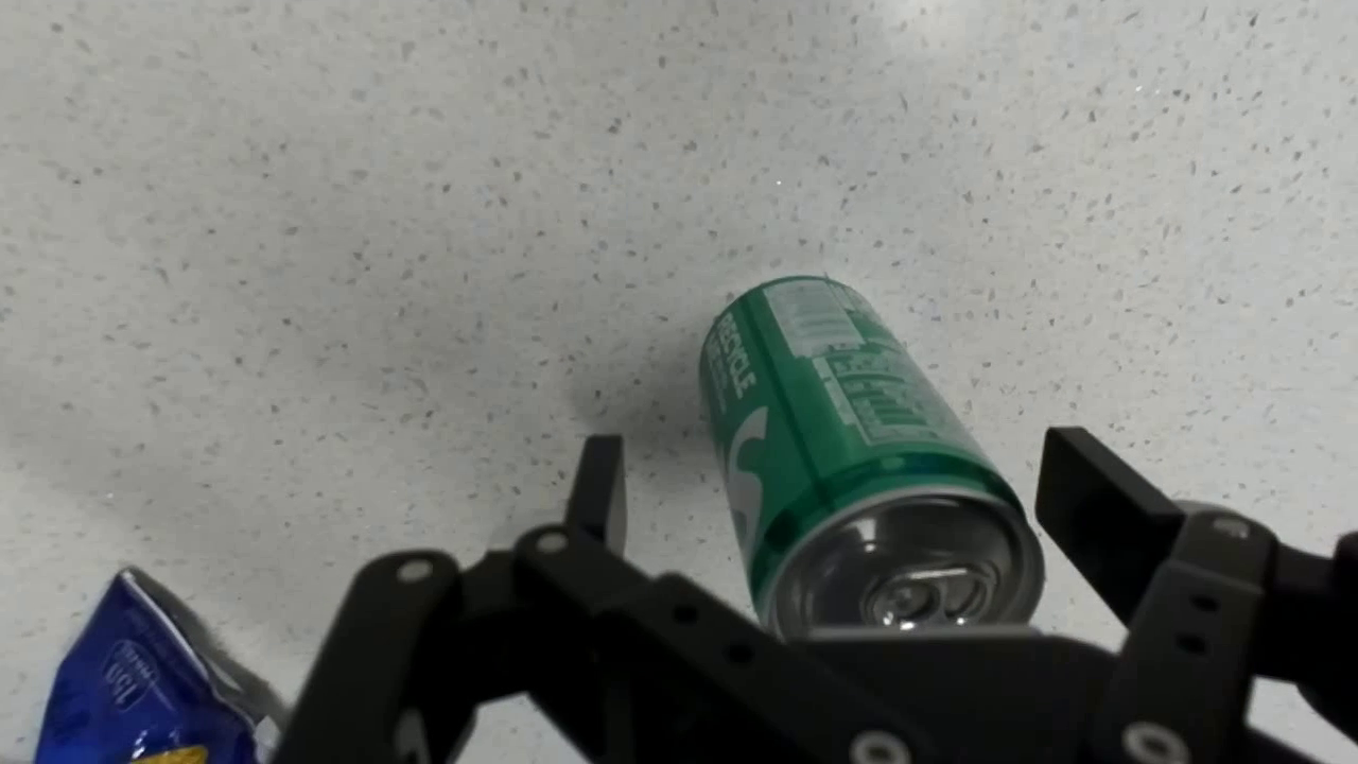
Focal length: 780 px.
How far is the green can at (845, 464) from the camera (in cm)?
16.6
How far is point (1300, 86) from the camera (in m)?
0.216
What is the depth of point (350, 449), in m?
0.242
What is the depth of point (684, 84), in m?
0.202
